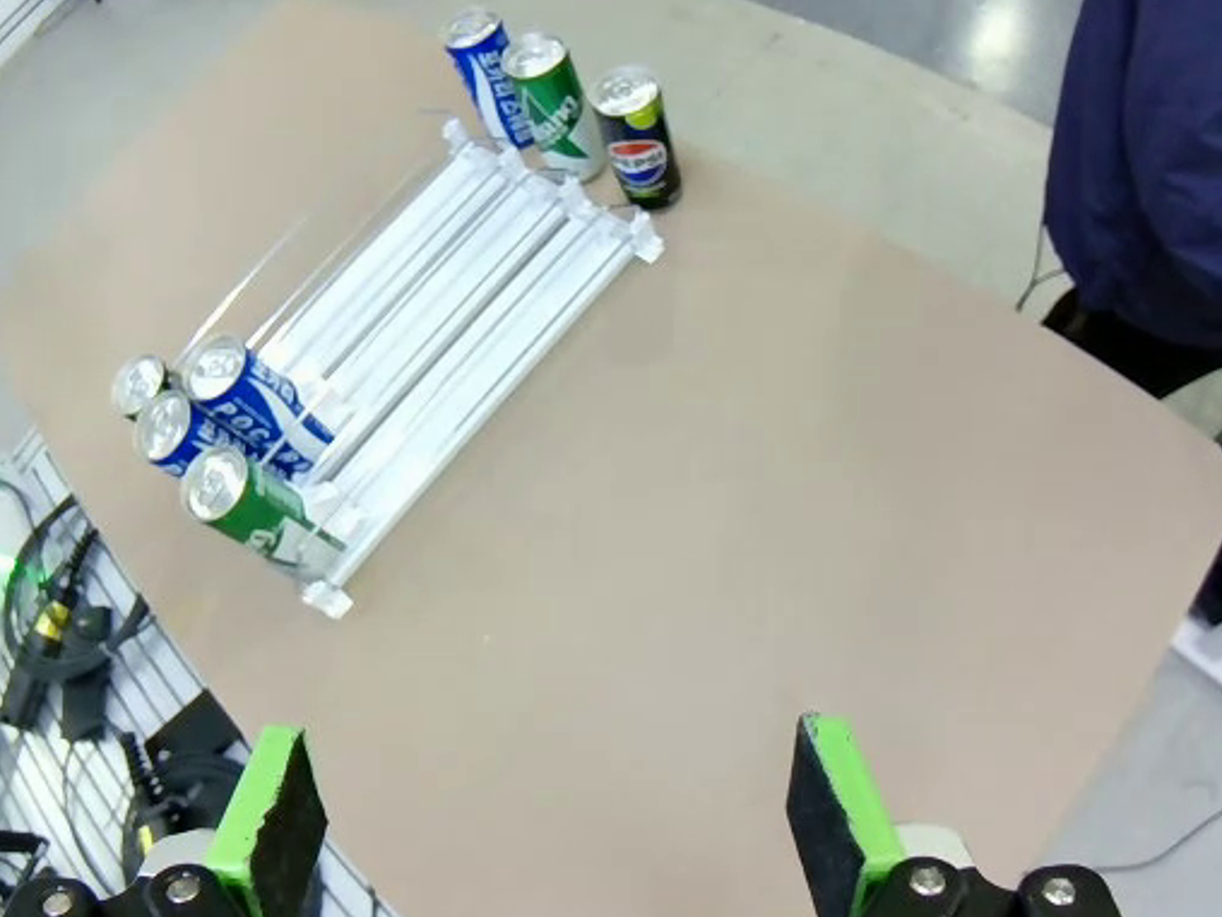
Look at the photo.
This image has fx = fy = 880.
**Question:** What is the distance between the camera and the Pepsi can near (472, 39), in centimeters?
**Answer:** 64.6 centimeters

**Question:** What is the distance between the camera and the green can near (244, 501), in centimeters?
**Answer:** 52.3 centimeters

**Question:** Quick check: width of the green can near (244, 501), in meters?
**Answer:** 0.049 meters

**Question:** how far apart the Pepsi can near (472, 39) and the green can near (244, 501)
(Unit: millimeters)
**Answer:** 406 millimeters

